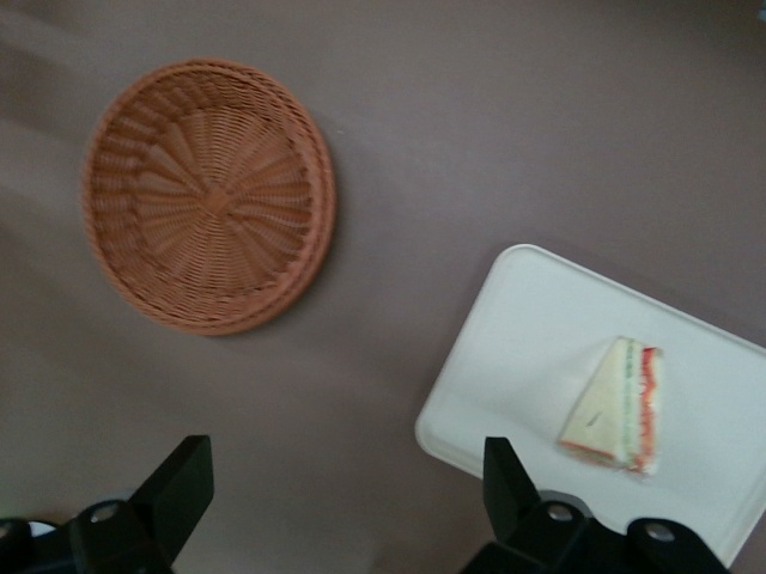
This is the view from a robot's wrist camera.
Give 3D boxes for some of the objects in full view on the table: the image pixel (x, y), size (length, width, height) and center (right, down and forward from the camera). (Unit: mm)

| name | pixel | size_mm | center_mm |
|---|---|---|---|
| brown wicker basket | [208, 190] | [280, 280, 59] | [-186, -95, 523] |

